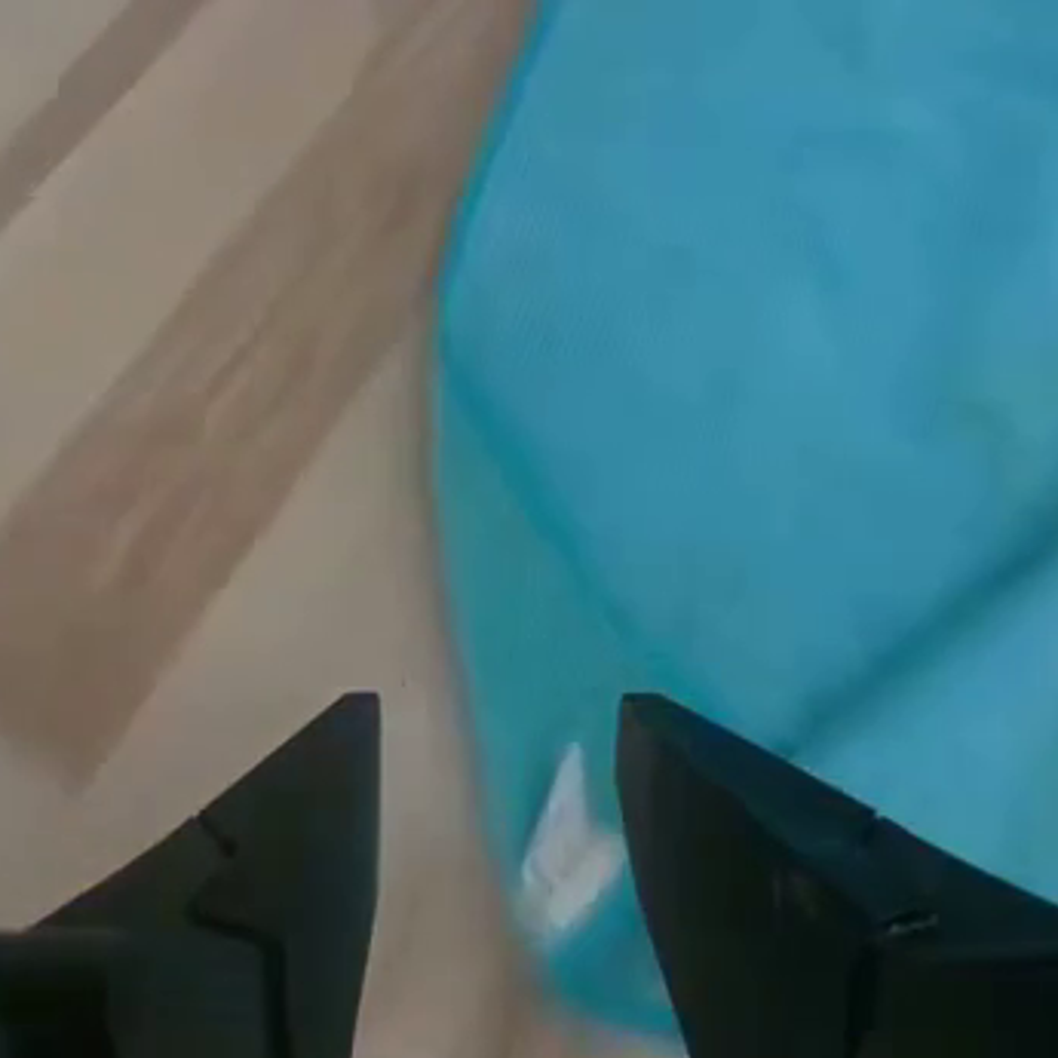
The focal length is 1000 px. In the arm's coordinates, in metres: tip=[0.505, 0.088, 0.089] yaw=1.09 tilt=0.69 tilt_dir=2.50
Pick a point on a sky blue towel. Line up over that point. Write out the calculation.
Sky blue towel: pixel (909, 387)
Going straight down, the gripper lands at: (395, 799)
Offset right in the picture ~ 0.124 m
Offset up in the picture ~ 0.098 m
Picture right, in the arm's axes = (cos(yaw), sin(yaw)) = (cos(1.09), sin(1.09)) = (0.462, 0.887)
Picture up, in the arm's axes = (-sin(yaw), cos(yaw)) = (-0.887, 0.462)
Move = offset right * picture right + offset up * picture up = 0.124 * (0.462, 0.887) + 0.098 * (-0.887, 0.462) = (-0.030, 0.155) m
Target = tip + move = (0.505, 0.088) + (-0.030, 0.155) = (0.475, 0.243) m
Distance to move = sqrt((-0.030)**2 + 0.155**2) = 0.158 m
Lined up before the move (within 0.02 m)? 0.158 >= 0.02, so no
